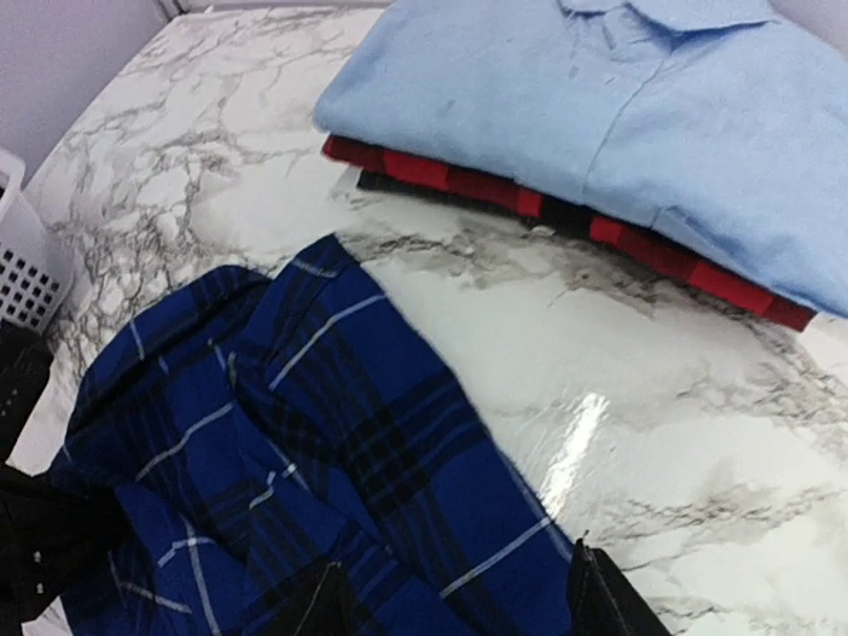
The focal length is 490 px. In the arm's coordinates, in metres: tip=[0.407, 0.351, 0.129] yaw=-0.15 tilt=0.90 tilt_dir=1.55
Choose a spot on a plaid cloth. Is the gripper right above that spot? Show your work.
Plaid cloth: at (370, 468)
Where the gripper would land: (486, 568)
Error right in the image ≈ -0.048 m
Error up in the image ≈ 0.042 m
Image right, in the arm's axes = (cos(yaw), sin(yaw)) = (cos(-0.15), sin(-0.15)) = (0.989, -0.149)
Image up, in the arm's axes = (-sin(yaw), cos(yaw)) = (0.149, 0.989)
Move = error right × image right + error up × image up = -0.048 × (0.989, -0.149) + 0.042 × (0.149, 0.989) = (-0.041, 0.049) m
Goal = tip + move = (0.407, 0.351) + (-0.041, 0.049) = (0.366, 0.400) m
Length of the move = √((-0.041)² + 0.049²) = 0.064 m
Lined up (within 0.02 m)? 0.064 ≥ 0.02, so no
